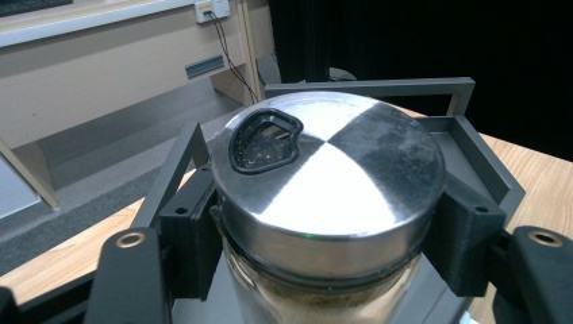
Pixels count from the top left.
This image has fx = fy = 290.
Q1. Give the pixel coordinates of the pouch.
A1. No pouch in view

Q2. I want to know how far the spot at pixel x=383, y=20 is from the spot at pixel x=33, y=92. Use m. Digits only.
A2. 1.430

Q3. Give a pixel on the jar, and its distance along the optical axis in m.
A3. x=329, y=196, 0.059 m

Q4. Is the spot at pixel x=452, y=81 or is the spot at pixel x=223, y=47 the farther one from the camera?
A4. spot at pixel x=223, y=47

